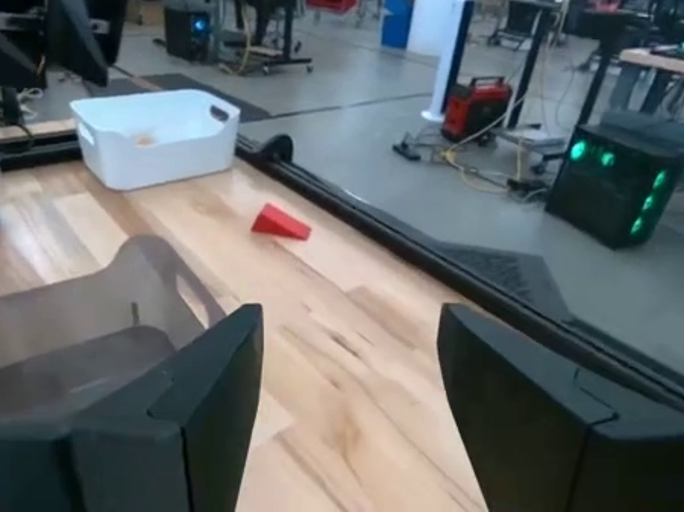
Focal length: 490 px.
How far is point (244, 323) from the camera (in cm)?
9.3
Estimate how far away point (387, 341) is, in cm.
42.1
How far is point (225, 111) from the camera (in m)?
0.70
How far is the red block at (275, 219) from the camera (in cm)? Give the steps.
True size ≈ 6.0 cm
Edge pixels: (257, 217), (308, 225)
Size in the image = √((308 − 257)² + (225 − 217)²) = 52 px
Depth = focal length × true size / size in the image = 490 × 6.0 / 52 = 56.5 cm
